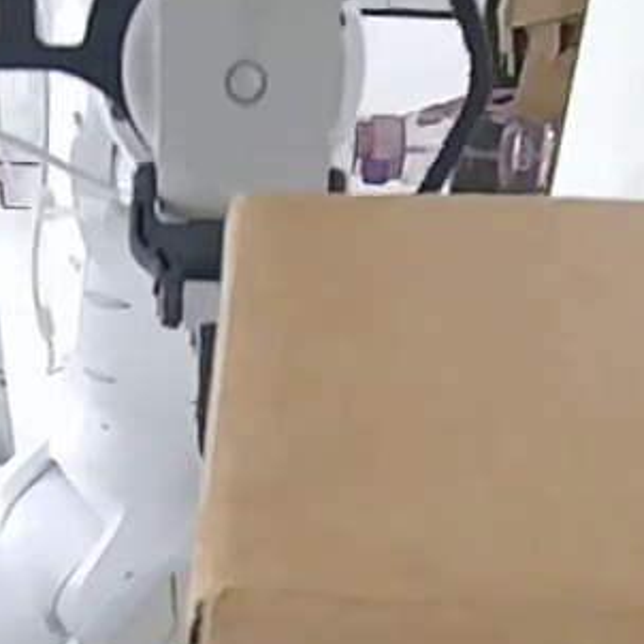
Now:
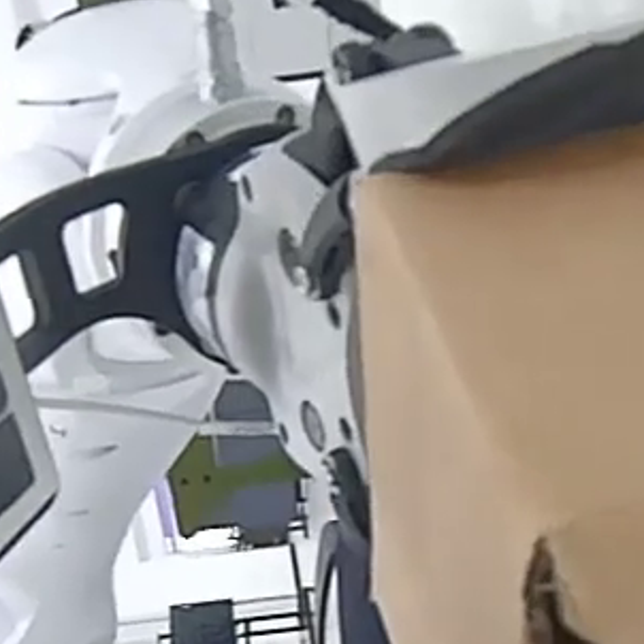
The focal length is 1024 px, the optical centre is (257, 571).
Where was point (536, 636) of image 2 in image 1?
moved
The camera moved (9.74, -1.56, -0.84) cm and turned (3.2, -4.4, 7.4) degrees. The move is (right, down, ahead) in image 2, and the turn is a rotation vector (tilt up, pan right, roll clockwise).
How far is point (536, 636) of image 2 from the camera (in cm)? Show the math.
Match in image 1: it moved, so can't triangulate
Depth by eye ≈ 8.2 cm
